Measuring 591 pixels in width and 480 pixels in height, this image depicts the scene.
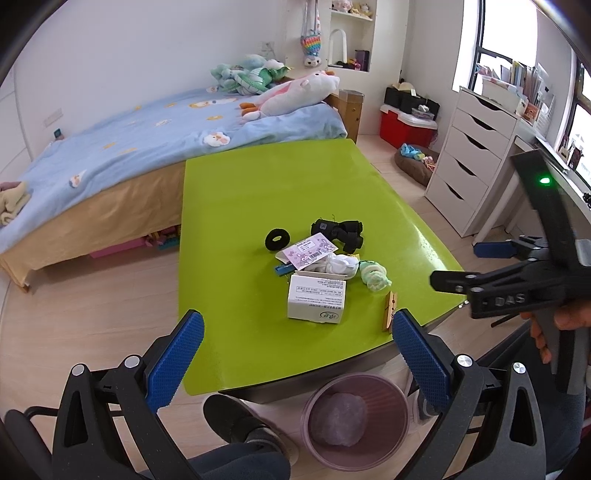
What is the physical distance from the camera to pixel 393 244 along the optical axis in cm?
36.8

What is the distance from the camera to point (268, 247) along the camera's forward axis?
13.12 inches

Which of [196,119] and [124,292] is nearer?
[124,292]

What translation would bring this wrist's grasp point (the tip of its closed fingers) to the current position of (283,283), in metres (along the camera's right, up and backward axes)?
(-0.021, -0.011, -0.180)

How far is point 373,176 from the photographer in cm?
51.8

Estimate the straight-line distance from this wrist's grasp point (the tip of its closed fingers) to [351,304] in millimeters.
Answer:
180

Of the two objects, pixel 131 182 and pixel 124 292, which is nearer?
pixel 131 182

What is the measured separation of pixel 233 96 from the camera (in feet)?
3.491

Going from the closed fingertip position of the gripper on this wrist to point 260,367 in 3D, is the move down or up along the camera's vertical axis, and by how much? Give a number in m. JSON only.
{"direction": "down", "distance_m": 0.100}

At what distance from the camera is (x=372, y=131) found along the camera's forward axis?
1.729m

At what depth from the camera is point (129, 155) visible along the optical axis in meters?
0.518

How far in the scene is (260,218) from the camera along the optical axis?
39.6 centimetres

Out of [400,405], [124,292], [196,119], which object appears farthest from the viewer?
[196,119]

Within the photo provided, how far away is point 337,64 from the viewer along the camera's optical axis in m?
1.294

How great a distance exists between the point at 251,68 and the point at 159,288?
4.393 ft

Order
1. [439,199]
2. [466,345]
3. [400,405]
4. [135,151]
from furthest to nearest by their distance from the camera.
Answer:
[439,199] > [466,345] > [135,151] > [400,405]

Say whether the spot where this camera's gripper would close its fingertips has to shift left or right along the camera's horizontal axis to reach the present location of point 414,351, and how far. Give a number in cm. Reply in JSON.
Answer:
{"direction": "right", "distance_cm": 5.0}

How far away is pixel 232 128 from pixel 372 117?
1506mm

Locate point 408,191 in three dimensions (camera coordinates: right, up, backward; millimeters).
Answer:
(639, 341, -1176)

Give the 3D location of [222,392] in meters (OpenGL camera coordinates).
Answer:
(-0.089, -0.165, -0.217)

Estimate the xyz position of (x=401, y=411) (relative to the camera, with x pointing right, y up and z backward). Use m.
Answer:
(0.206, -0.322, -0.335)

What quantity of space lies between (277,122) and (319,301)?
58.7 cm

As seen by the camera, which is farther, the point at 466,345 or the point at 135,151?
the point at 466,345

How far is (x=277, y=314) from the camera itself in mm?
279

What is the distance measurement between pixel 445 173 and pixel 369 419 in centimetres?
113.5

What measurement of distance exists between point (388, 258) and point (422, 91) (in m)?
1.907

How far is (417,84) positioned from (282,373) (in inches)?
85.66
